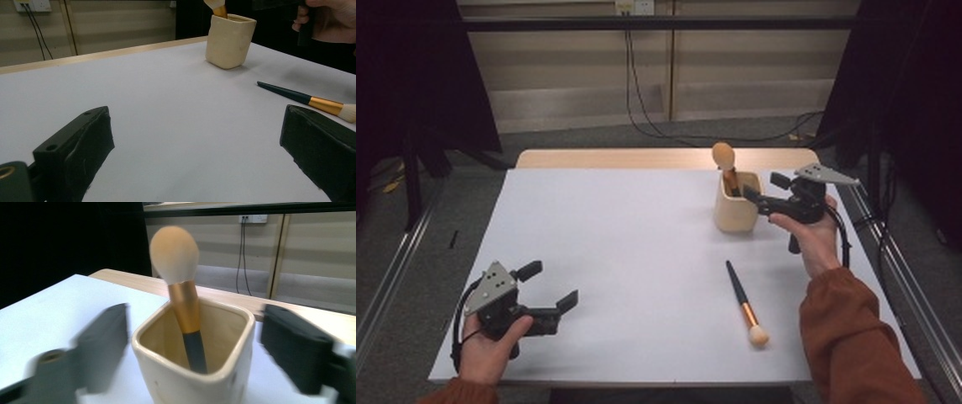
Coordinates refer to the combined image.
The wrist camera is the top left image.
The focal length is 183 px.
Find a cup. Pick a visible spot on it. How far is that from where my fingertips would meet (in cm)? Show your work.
Where the fingertips would meet: at (193, 113), depth ~ 11.4 cm
Cup: at (229, 39), depth ~ 39.2 cm
Ahead = object depth - fingertip depth = 39.2 - 11.4 = 27.8 cm
Right of the fingertips ~ 10.1 cm
Down from the fingertips ~ -13.9 cm
Distance = sqrt(ahead**2 + right**2 + down**2) = sqrt(27.8**2 + 10.1**2 + (-13.9)**2) = 32.7 cm
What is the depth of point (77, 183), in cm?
6.7
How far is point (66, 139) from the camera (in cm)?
6.4
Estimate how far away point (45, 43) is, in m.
1.212
